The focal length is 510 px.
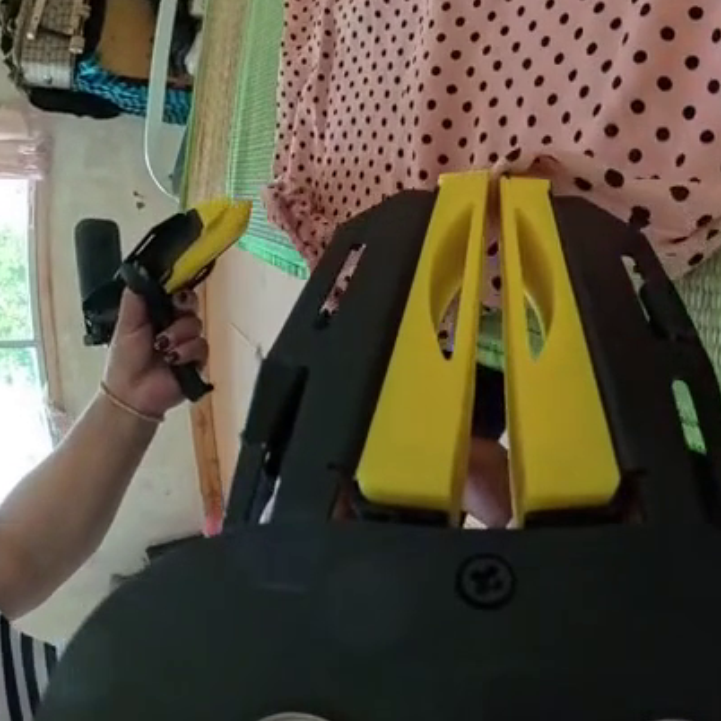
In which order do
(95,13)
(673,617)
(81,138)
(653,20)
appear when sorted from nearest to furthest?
(673,617), (653,20), (95,13), (81,138)

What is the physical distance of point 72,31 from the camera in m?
2.012

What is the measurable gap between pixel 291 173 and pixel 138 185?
3.288 metres

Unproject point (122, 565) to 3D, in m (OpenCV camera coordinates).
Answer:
(-2.111, 1.881, 4.281)

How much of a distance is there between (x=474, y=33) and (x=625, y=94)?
0.148 meters

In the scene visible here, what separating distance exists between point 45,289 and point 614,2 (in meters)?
4.021

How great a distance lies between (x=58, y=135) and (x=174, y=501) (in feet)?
9.354

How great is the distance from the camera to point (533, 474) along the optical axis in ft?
0.220

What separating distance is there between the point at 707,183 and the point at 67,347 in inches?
164.66

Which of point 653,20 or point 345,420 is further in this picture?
point 653,20

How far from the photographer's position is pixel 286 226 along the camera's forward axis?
0.514 meters

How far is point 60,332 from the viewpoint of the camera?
140.28 inches

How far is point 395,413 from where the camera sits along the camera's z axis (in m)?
0.076

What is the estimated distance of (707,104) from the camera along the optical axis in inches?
6.62

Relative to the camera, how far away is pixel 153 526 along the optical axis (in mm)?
4199

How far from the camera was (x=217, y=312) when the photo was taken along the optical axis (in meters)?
3.482

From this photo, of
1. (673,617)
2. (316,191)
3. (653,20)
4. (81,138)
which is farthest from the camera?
(81,138)

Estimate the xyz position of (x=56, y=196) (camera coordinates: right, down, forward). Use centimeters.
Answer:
(-214.3, -94.1, 312.8)

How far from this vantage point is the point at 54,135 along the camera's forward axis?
9.519ft

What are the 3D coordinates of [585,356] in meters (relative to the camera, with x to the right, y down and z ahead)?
(0.035, 0.001, 0.075)

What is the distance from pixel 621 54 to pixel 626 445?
228 mm

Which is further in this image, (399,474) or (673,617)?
(399,474)
